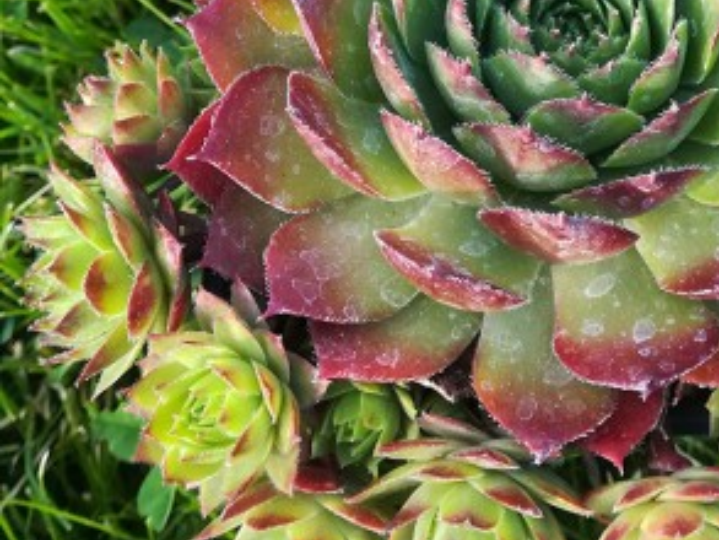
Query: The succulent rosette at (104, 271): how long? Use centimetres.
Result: about 3.6 centimetres
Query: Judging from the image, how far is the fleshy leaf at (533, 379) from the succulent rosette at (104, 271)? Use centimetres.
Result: about 6.7 centimetres
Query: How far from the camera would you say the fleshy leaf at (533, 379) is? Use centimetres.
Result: about 33.9 centimetres
